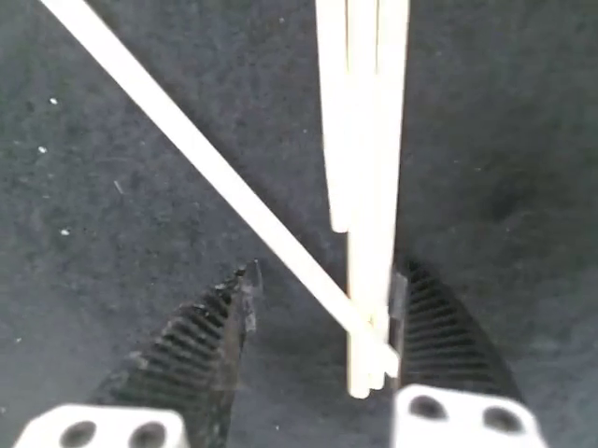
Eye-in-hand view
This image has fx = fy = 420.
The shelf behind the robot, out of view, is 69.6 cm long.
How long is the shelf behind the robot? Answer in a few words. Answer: 69.6 cm
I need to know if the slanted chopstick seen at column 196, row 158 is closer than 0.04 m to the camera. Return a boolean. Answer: false
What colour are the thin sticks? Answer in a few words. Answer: Pale cream
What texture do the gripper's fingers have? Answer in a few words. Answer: Ridged
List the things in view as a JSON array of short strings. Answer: ["thin sticks", "two gripper fingers", "dark surface"]
